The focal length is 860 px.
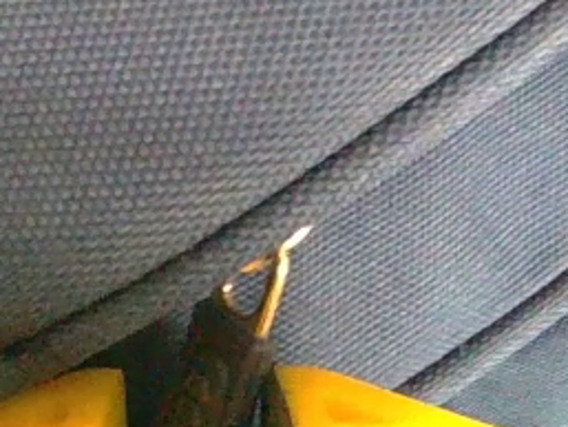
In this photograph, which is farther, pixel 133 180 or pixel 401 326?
pixel 401 326

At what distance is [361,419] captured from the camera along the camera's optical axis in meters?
0.081

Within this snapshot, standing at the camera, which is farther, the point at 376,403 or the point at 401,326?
the point at 401,326

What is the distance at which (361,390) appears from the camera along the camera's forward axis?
8.7 cm

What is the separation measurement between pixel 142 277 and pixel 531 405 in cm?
7.3

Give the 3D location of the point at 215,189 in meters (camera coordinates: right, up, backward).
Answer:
(-0.006, 0.002, -0.078)

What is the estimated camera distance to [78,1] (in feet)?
0.248

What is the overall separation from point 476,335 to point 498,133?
27mm

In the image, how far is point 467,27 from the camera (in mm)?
78

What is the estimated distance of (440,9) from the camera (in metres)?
0.079

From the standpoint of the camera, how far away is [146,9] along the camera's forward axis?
77 millimetres

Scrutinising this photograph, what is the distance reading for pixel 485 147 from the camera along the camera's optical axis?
0.122 m

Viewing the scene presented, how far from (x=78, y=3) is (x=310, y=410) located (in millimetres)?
43

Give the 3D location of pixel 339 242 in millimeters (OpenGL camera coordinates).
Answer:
(7, -3, -111)

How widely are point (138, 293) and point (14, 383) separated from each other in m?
0.013

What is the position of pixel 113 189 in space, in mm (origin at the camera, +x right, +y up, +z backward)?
(-15, 2, -77)

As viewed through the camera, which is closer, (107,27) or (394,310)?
(107,27)

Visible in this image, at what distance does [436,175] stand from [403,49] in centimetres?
4.1

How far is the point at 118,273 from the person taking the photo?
0.078 meters

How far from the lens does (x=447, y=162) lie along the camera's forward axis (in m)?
0.119

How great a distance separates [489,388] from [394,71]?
0.210 ft
